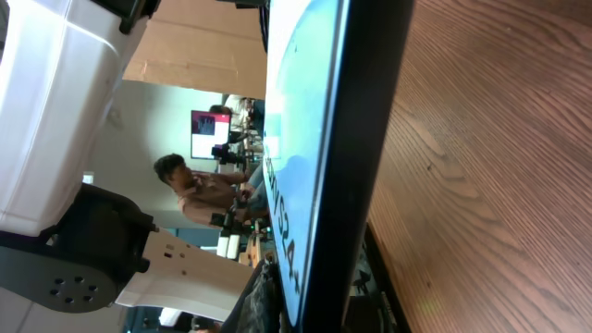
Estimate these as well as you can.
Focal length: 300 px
Is the gap between the camera and the spot at column 129, row 56 smaller than 13 cm?
[A] Yes [B] No
Answer:
B
What is the distance between the camera and the spot at column 567, row 313?
[A] 38.4 cm [B] 22.6 cm
Answer:
B
Depth estimate for the spot at column 102, row 23, please.
[A] 16.1 cm [B] 11.4 cm
Answer:
A
